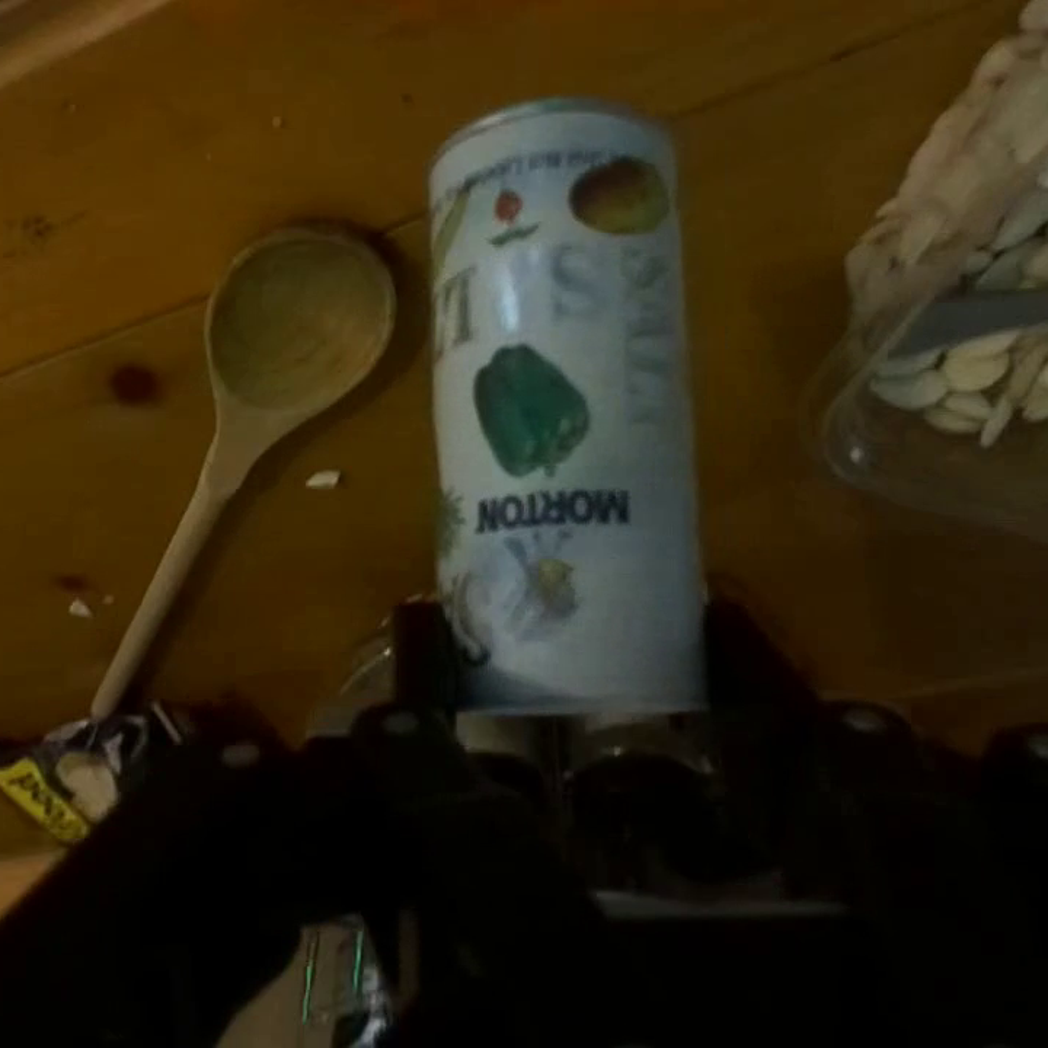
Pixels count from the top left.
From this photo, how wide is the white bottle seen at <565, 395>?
about 3.7 centimeters
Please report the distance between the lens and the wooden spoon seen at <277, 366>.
about 33.9 centimeters
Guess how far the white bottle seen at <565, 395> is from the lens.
about 15.0 centimeters
